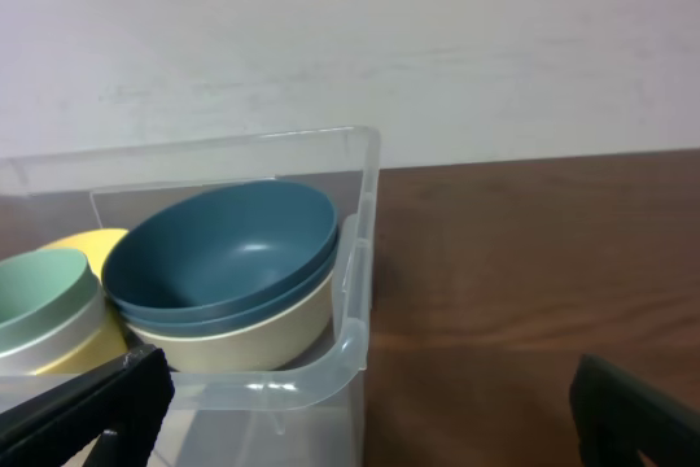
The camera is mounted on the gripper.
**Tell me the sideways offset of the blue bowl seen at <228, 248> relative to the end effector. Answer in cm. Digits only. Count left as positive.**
12.1

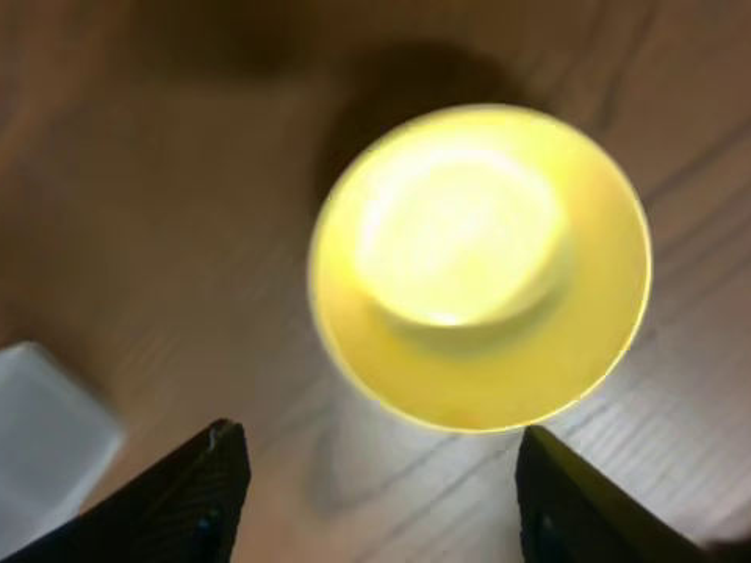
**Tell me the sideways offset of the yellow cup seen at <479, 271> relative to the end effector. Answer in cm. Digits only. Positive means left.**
-4.4

